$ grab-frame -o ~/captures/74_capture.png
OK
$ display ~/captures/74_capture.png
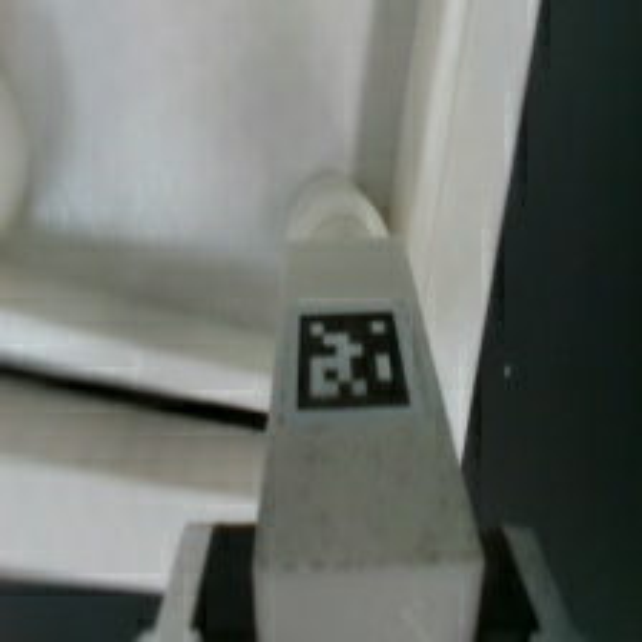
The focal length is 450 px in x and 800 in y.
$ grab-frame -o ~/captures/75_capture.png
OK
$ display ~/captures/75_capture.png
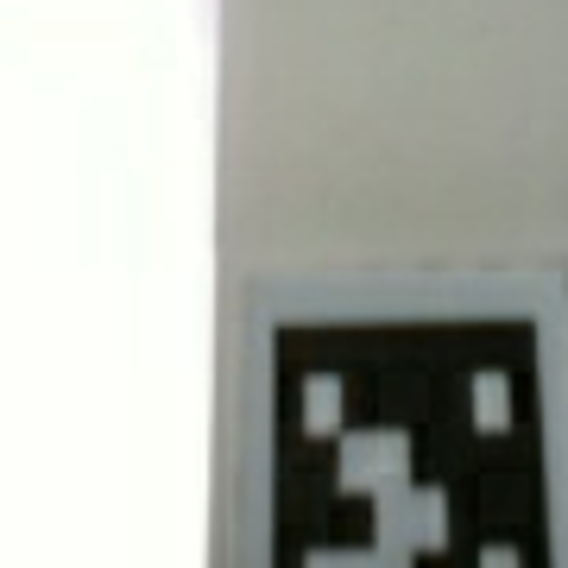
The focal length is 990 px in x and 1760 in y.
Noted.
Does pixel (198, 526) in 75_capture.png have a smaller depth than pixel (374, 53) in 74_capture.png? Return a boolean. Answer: False
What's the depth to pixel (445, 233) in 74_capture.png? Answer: Approximately 5 inches
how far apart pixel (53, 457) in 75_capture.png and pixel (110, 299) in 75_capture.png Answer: Approximately 1 inch
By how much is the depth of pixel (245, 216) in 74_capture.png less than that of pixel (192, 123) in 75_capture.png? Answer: 2 inches
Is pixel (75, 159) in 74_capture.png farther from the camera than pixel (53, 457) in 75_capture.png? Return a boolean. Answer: False
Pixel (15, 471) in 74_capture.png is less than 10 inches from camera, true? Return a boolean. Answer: True
